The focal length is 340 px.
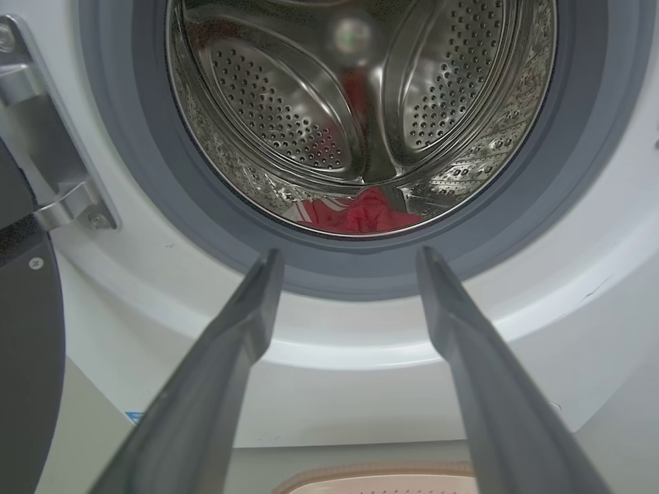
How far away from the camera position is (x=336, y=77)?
1.779ft

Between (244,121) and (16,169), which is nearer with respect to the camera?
(16,169)

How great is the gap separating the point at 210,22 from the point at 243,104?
0.412 feet

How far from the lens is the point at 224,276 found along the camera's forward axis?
0.984 ft

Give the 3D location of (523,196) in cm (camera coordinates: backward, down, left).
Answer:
(-25.8, -4.0, -15.5)

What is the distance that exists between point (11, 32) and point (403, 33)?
1.571ft

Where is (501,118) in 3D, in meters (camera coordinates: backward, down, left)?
(-0.511, -0.205, -0.273)

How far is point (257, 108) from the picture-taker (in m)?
0.588

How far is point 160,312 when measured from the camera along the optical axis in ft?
1.016

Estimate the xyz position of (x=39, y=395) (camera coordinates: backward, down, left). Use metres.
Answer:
(-0.231, 0.097, 0.190)

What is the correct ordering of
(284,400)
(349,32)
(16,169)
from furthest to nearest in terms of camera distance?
1. (349,32)
2. (284,400)
3. (16,169)

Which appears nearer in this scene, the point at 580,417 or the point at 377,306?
the point at 377,306

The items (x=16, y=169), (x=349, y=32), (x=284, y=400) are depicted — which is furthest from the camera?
(x=349, y=32)

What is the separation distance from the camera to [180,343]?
32.6cm

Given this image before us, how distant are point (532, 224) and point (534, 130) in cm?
7.9

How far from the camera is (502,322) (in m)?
0.317

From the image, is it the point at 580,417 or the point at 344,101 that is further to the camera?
the point at 344,101

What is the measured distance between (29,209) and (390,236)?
286 millimetres

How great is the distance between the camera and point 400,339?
343mm

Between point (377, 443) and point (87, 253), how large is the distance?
42.2 centimetres

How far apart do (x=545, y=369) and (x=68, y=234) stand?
17.82 inches

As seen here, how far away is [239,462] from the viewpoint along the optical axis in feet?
1.626

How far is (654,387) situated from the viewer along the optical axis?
0.510m
